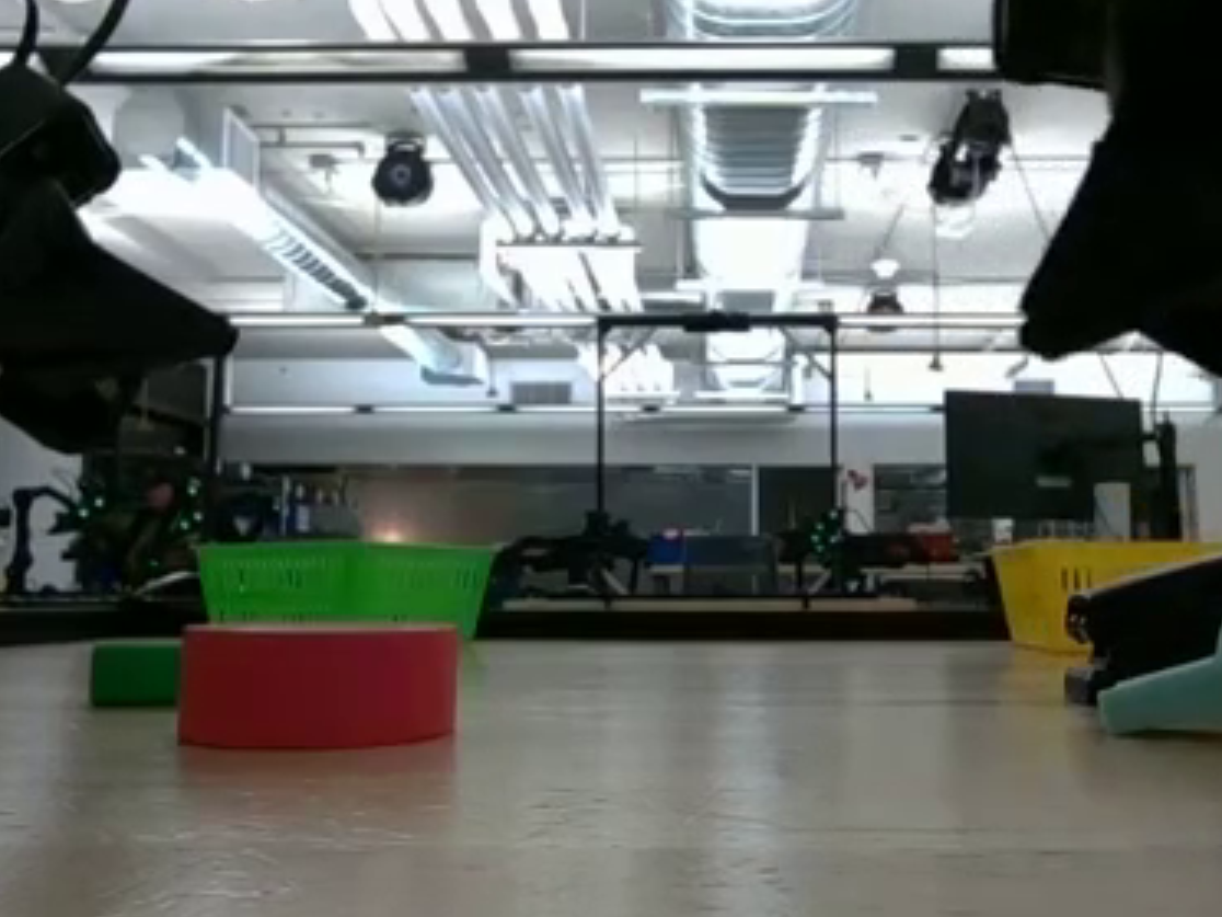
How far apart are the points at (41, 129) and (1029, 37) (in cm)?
36.2
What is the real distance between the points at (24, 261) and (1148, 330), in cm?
38.8
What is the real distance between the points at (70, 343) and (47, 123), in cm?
9.5
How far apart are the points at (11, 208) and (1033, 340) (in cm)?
34.5
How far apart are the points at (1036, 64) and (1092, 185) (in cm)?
8.9
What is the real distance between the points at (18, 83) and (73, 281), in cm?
8.7
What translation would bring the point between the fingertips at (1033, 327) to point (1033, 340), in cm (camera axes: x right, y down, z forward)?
0.1, 0.3, 0.5
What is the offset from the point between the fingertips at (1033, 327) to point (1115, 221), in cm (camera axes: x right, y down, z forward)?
1.6, -2.3, -1.0
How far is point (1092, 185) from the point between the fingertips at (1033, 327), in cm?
3.5
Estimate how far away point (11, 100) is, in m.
0.40
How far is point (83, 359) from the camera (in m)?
0.40
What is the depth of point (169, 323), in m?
0.39
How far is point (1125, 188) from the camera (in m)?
0.25
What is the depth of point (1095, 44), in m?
0.31
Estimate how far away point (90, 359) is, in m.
0.40
